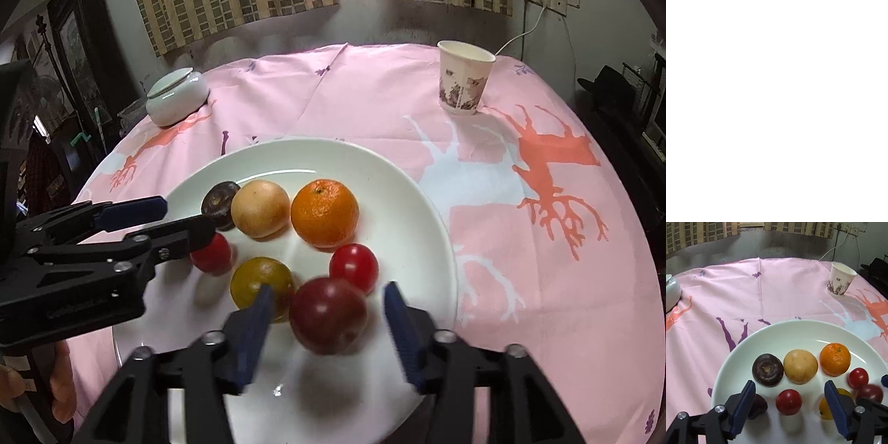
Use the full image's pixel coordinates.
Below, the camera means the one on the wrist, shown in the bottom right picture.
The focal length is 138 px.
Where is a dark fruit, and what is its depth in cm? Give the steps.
Location: (767, 370)
Opposite edges: (753, 363), (782, 377)
Apparent span = √((782 - 753)² + (377 - 363)²) = 32 px
Real span ≈ 4.1 cm
Distance = focal length × real span / apparent span = 138 × 4.1 / 32 = 17.7 cm
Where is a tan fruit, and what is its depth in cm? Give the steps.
Location: (800, 366)
Opposite edges: (787, 353), (812, 378)
Apparent span = √((812 - 787)² + (378 - 353)²) = 35 px
Real span ≈ 4.6 cm
Distance = focal length × real span / apparent span = 138 × 4.6 / 35 = 18.1 cm
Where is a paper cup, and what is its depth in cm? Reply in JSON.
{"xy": [841, 280], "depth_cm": 30.0}
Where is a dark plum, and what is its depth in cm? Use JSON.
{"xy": [757, 406], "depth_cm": 13.8}
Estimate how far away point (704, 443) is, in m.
0.116
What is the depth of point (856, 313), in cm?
30.5
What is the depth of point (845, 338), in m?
0.218
